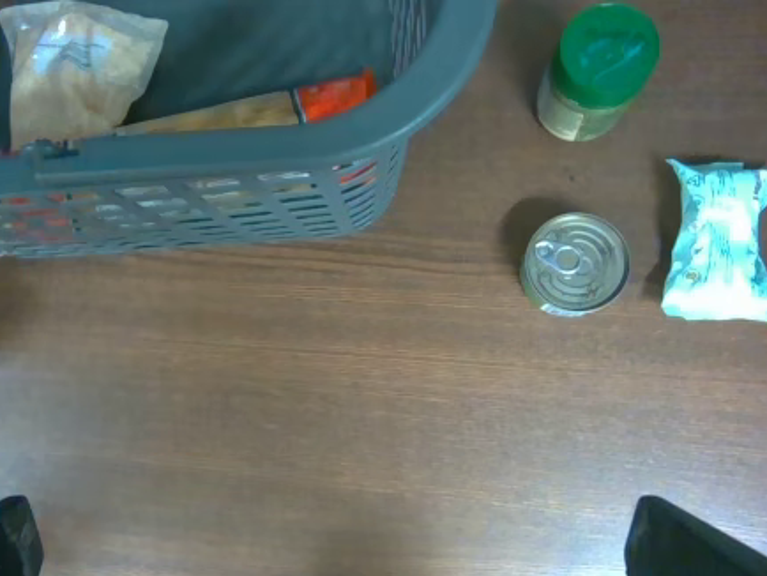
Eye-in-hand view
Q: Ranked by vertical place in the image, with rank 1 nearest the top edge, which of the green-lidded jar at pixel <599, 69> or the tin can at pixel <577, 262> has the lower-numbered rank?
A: The green-lidded jar.
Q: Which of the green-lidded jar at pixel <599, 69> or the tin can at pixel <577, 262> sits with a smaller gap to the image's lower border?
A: The tin can.
